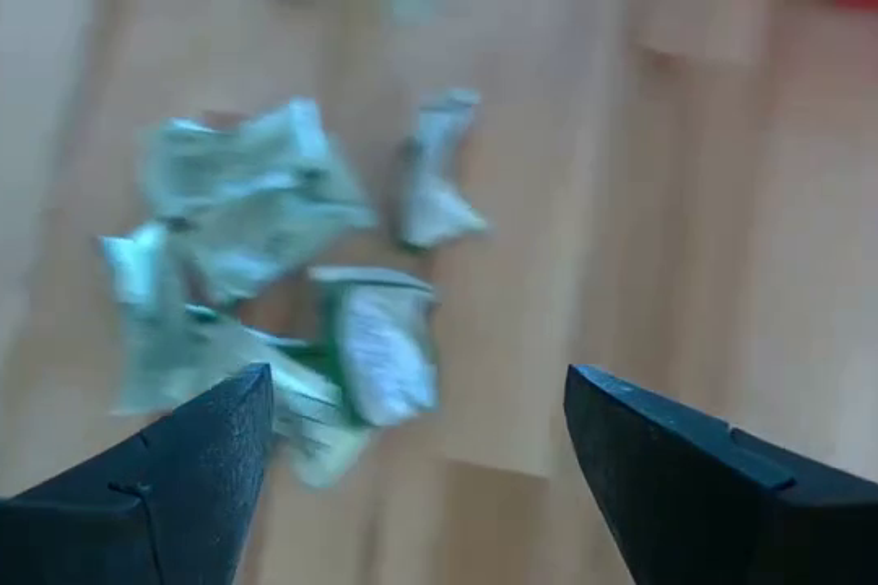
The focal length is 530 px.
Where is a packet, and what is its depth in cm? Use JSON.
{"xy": [441, 218], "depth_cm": 16.2}
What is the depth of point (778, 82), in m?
0.169
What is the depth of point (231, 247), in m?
0.170
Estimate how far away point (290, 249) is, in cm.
16.9
